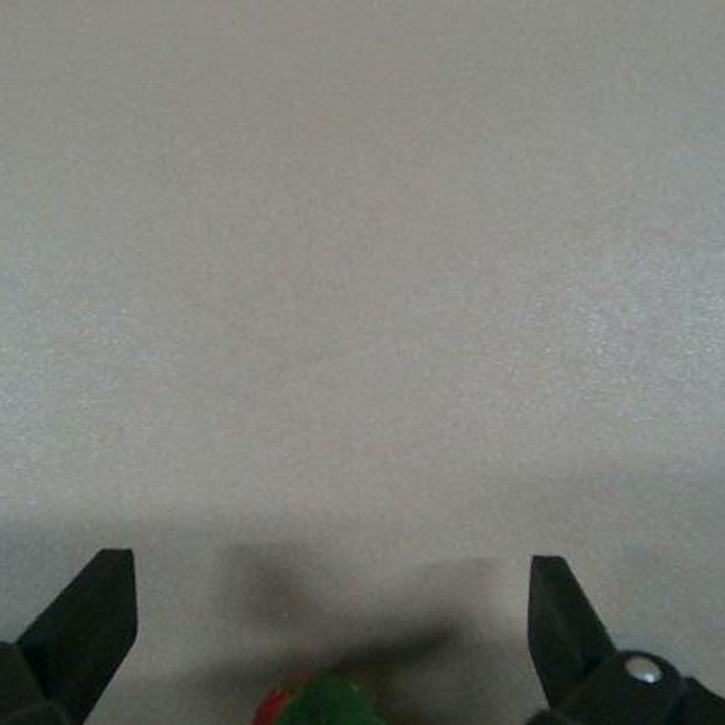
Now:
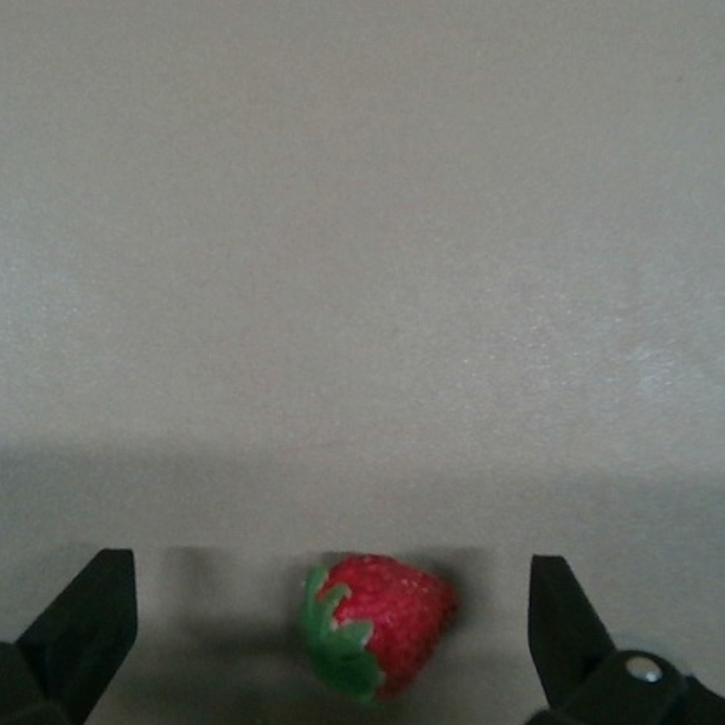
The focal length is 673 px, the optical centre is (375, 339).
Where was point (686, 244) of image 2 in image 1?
[631, 127]
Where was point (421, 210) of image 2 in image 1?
[374, 136]
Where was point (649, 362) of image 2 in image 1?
[610, 241]
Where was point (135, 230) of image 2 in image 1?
[124, 195]
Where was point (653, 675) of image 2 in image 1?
on the gripper
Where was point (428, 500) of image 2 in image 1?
[414, 396]
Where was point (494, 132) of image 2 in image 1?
[432, 56]
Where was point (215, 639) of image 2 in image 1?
[236, 543]
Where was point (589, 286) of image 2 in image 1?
[541, 180]
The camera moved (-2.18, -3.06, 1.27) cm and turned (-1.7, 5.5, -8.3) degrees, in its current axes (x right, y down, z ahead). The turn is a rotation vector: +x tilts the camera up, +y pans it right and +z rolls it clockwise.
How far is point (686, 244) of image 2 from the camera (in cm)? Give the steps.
Same point in image 1: (631, 127)
Lens distortion: small
Corrected for the turn = (631, 127) rotated by (1.7, -5.5, 8.3) degrees = (590, 146)
Shift in y = 146 - 244 = -98 px
Pixels from centre = 146 - 339 = -193 px
Depth = (focal length * move down - pixels from centre * move ahead) / shift = (673 * (-3.06) - (-193) * 1.27) / (-98) = (-2059.38 - (-245.11)) / (-98) = -1814.27 / (-98) = 18.5 cm
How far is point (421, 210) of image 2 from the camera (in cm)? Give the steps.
Same point in image 1: (374, 136)
Lens distortion: small
Corrected for the turn = (374, 136) rotated by (1.7, -5.5, 8.3) degrees = (340, 111)
Shift in y = 111 - 210 = -99 px
Pixels from centre = 111 - 339 = -228 px
Depth = (focal length * move down - pixels from centre * move ahead) / shift = (673 * (-3.06) - (-228) * 1.27) / (-99) = (-2059.38 - (-289.56)) / (-99) = -1769.82 / (-99) = 17.9 cm
